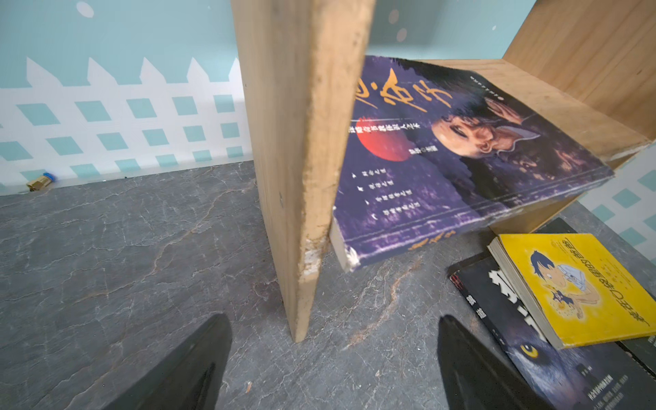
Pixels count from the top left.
Q1. If this photo were mirrored left to right, would the yellow book near (586,302) end up on the left half?
A1. yes

Q2. Relative to the cover near (593,378), is the camera's pointing error a leftward one?
A2. yes

Q3. From the viewpoint of someone looking back toward the camera, is the cover near (593,378) on their left or right?
A3. left

